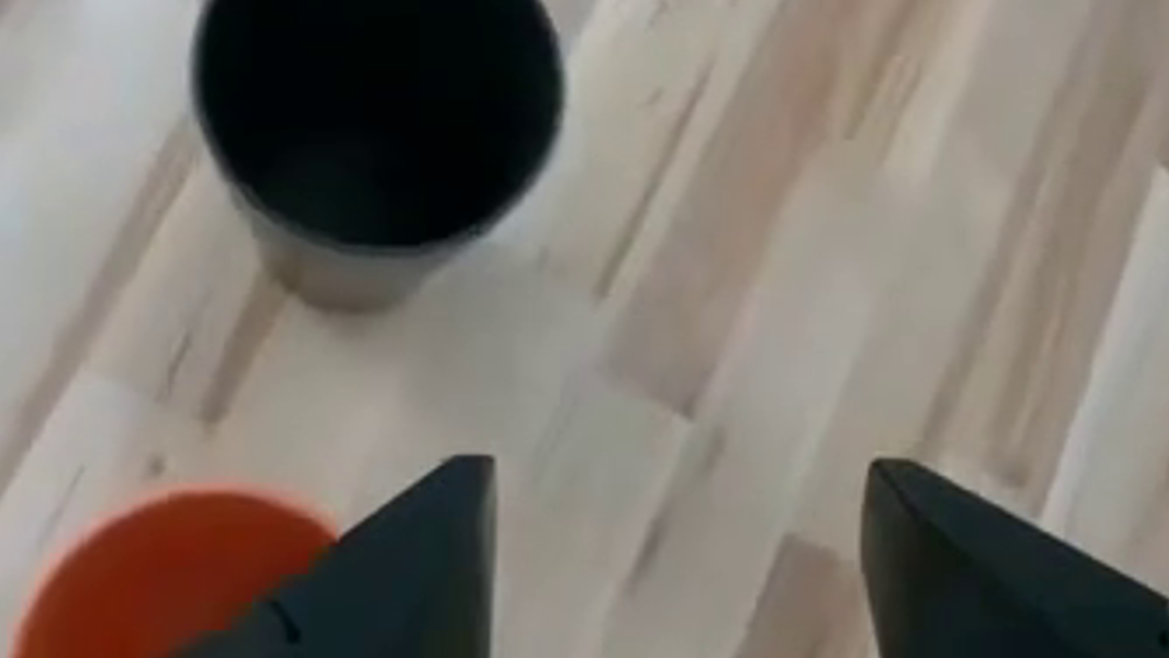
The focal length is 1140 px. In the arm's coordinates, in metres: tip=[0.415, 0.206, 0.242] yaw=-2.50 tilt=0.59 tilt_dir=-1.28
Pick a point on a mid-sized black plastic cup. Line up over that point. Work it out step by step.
Mid-sized black plastic cup: at (372, 57)
Spot straight below the gripper: (448, 541)
Gap right in the image ≈ -0.030 m
Gap up in the image ≈ 0.124 m
Image right, in the arm's axes = (cos(yaw), sin(yaw)) = (cos(-2.50), sin(-2.50)) = (-0.801, -0.598)
Image up, in the arm's axes = (-sin(yaw), cos(yaw)) = (0.598, -0.801)
Move = gap right × image right + gap up × image up = -0.030 × (-0.801, -0.598) + 0.124 × (0.598, -0.801) = (0.098, -0.081) m
Target = tip + move = (0.415, 0.206) + (0.098, -0.081) = (0.513, 0.125) m
Distance to move = √(0.098² + (-0.081)²) = 0.127 m
Lined up before moving (within 0.02 m)? 0.127 ≥ 0.02, so no
